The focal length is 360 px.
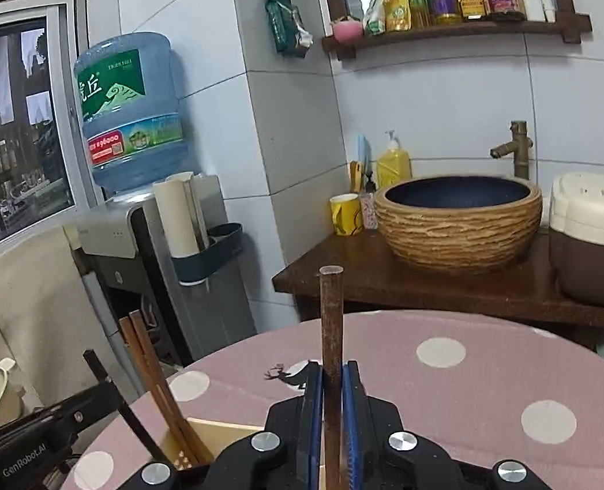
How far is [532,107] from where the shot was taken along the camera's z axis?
2.490 feet

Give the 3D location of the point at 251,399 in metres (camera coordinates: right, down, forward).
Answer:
(-0.071, 0.209, 0.448)

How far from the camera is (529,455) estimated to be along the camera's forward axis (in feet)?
0.854

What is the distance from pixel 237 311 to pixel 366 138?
0.650 m

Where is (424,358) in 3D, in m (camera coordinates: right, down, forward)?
(0.171, 0.157, 0.456)

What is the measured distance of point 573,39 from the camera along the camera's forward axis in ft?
1.950

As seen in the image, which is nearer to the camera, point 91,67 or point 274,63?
point 91,67

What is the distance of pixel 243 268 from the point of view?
3.210ft

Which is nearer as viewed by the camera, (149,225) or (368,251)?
(149,225)

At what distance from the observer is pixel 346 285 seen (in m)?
0.721

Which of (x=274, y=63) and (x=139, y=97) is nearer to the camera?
(x=139, y=97)

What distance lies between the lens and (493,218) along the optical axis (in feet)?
1.845

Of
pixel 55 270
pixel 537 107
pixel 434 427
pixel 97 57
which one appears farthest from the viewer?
pixel 55 270

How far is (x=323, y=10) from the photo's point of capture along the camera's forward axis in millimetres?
952

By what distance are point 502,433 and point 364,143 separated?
90.5 centimetres

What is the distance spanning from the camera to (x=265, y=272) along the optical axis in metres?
0.939

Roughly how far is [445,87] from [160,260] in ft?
2.849

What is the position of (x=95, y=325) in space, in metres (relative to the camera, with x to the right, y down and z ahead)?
(-0.625, 0.222, 0.916)

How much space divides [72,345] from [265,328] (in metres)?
0.594

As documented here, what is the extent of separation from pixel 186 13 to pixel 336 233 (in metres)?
0.770

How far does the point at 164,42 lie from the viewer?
74.0 centimetres

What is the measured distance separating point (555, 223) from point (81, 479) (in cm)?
81.3

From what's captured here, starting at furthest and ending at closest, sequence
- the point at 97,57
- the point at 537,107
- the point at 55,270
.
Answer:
the point at 55,270, the point at 537,107, the point at 97,57
